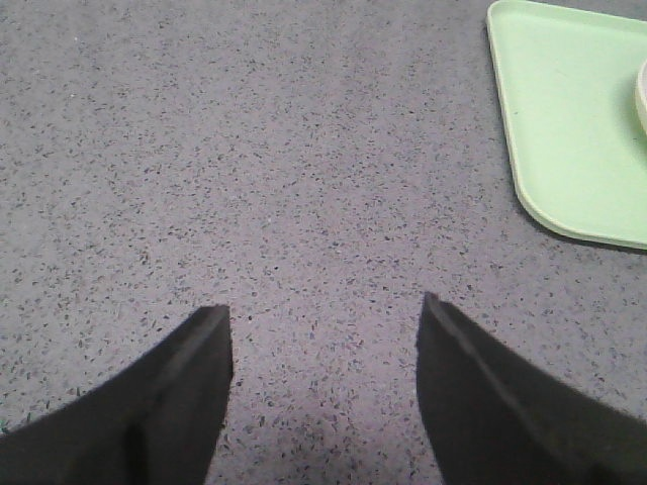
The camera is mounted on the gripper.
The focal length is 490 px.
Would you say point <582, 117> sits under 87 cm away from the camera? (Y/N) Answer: Y.
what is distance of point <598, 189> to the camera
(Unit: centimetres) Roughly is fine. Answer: It's about 34 cm away.
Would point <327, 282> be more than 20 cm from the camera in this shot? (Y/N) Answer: Y.
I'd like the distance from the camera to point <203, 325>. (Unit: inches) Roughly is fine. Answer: It's about 4 in away.
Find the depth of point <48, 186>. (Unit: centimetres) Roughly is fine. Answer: About 28 cm from the camera.
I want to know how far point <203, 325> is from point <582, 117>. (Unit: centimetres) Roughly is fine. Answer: Somewhere around 37 cm.
